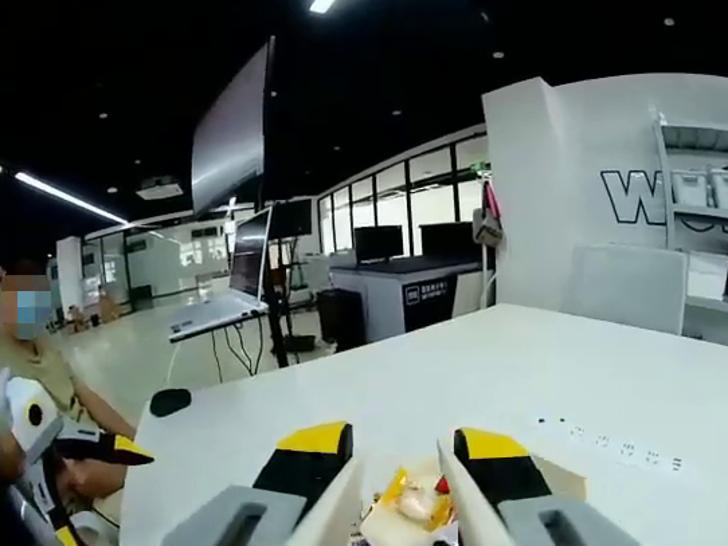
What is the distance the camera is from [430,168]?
391.7 cm

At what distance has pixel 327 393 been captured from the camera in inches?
19.10

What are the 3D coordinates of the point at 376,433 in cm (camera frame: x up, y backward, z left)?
(-22.8, -35.6, -1.3)

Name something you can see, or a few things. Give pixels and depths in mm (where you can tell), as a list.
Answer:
- stand [215, 315]: 635 mm
- container [560, 476]: 179 mm
- yellow snack [417, 502]: 195 mm
- seated person [58, 368]

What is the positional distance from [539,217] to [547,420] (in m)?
2.28

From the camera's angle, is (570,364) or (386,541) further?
(570,364)

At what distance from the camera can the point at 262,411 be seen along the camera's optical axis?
43.3 centimetres

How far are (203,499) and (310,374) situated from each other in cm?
36.7

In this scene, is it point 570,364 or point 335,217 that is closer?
point 570,364

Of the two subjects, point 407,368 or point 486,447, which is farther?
point 407,368

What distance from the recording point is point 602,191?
167.2cm

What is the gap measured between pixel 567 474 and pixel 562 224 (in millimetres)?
2368

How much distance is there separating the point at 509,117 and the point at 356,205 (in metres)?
3.53

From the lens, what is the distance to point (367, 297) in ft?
8.39

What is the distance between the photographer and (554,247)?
201.3 centimetres

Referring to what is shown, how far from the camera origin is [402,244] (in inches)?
120.53

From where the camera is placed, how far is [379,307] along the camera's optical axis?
7.973 feet

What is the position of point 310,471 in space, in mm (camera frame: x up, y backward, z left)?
(-56, -66, 17)
